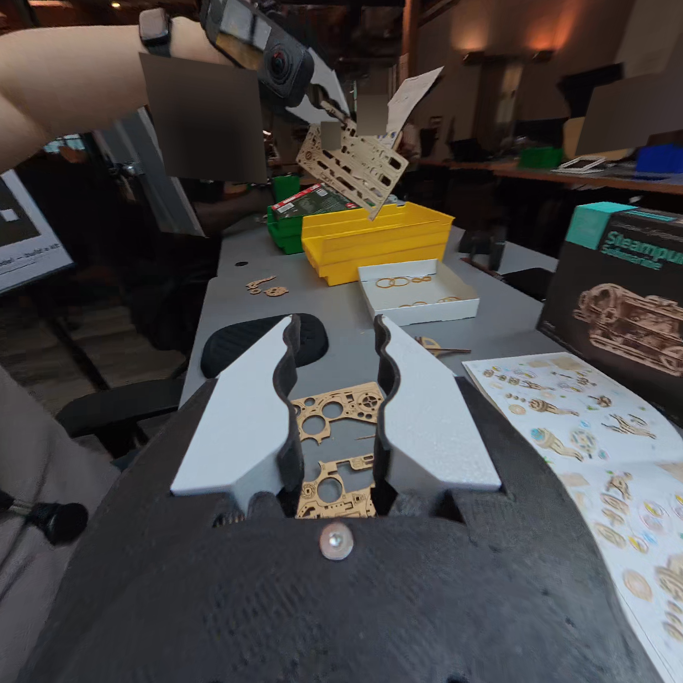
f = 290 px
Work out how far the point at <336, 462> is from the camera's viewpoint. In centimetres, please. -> About 27.1 cm
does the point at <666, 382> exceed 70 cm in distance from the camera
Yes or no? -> No
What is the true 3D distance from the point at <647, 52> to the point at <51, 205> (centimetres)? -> About 580.3 cm
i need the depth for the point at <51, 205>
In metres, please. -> About 0.885 m
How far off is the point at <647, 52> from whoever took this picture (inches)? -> About 129.5 in
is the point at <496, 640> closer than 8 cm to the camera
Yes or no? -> Yes
